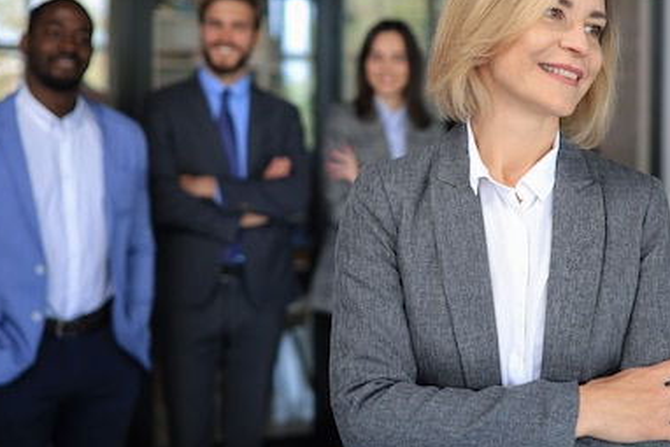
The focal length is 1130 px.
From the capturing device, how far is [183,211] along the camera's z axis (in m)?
4.12

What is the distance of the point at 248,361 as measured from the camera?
4.17 meters

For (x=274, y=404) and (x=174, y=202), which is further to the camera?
(x=274, y=404)

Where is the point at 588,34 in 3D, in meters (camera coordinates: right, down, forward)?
(0.39, -0.29, 1.73)

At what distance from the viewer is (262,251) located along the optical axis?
426 cm

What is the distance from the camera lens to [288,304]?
4.38m

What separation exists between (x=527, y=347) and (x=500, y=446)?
0.69ft

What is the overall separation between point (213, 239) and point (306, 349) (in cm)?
173

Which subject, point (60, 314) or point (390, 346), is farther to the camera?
point (60, 314)

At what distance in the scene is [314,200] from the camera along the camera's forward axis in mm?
5732

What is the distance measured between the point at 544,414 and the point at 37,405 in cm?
228

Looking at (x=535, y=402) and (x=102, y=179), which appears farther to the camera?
(x=102, y=179)

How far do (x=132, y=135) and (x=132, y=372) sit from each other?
0.79m

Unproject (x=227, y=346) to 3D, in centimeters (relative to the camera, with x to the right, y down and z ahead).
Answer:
(-40, 45, 420)

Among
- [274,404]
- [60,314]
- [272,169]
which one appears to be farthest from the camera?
[274,404]

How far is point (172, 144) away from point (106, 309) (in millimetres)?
859

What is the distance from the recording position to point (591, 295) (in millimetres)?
1706

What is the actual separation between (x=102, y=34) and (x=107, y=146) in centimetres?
164

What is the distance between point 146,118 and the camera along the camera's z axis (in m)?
4.30

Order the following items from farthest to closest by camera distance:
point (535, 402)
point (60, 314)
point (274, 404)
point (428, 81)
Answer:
point (274, 404) → point (60, 314) → point (428, 81) → point (535, 402)

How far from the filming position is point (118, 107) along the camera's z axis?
526 cm

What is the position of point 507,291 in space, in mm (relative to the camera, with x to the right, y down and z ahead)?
(265, 105, 1734)

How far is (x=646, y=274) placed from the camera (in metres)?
1.74
